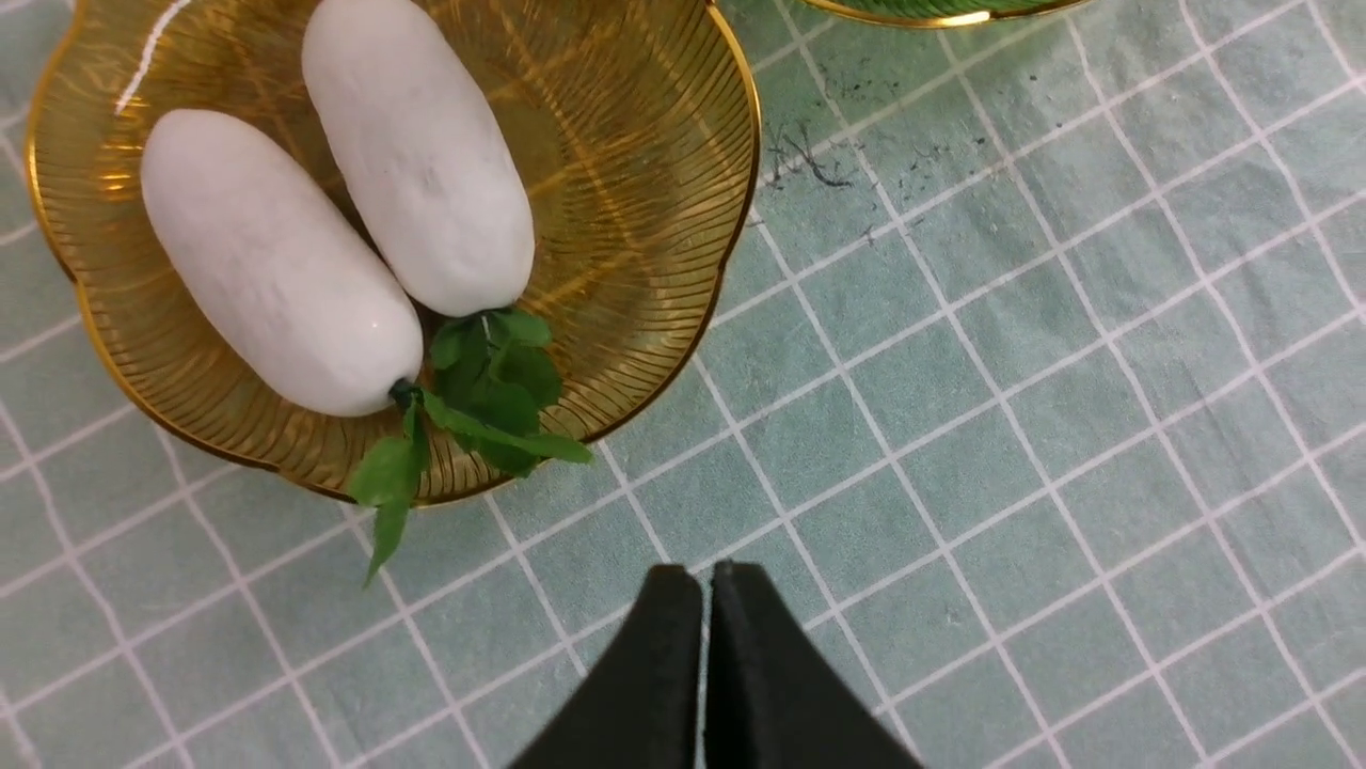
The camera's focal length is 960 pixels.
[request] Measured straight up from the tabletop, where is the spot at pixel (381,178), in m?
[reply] 0.050 metres
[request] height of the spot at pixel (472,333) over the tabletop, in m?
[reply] 0.027 metres
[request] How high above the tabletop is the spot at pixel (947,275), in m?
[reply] 0.000 metres
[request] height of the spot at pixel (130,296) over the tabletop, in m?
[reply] 0.025 metres
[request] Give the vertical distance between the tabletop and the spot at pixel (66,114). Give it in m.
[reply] 0.034 metres
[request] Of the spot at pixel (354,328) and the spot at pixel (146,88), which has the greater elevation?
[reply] the spot at pixel (354,328)
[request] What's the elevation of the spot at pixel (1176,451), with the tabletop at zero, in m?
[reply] 0.000 metres
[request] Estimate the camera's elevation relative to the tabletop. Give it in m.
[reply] 0.369 metres
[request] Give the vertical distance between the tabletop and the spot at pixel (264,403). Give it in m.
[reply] 0.016 metres
